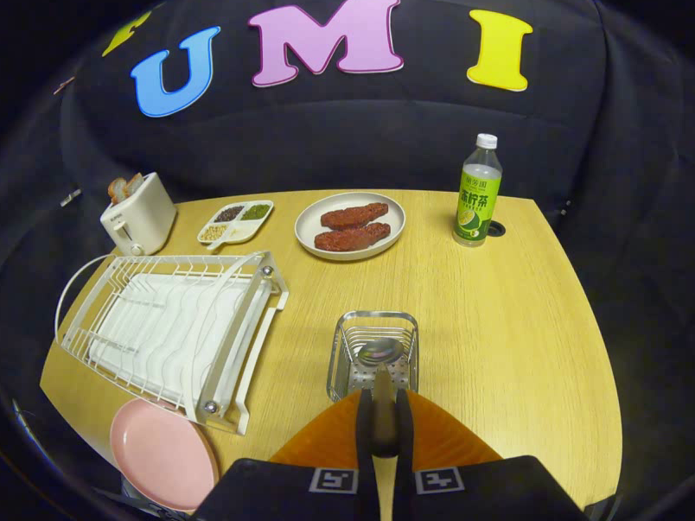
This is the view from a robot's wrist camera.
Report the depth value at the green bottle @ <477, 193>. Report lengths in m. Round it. Roughly 0.37 metres.
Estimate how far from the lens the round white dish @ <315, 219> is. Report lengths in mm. About 540 millimetres.
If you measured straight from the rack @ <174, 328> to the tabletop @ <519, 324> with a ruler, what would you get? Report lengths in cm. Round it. Roughly 50 centimetres in a straight line.
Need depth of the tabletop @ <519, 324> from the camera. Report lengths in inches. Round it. Around 12 inches.
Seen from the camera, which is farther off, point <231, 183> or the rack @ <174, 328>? Probably point <231, 183>.
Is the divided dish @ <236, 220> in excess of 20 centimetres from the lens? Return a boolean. true
